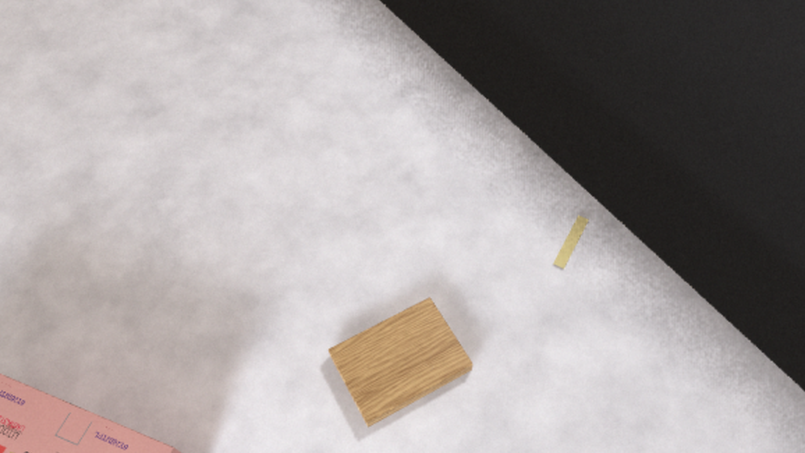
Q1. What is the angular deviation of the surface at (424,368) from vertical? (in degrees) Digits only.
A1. 90

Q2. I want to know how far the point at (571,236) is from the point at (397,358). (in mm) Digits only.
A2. 261

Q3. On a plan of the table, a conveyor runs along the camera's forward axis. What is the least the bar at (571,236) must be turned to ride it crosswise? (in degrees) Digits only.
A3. 60

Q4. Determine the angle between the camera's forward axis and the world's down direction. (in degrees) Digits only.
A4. 32

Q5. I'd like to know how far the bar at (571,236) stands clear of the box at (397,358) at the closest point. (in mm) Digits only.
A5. 153

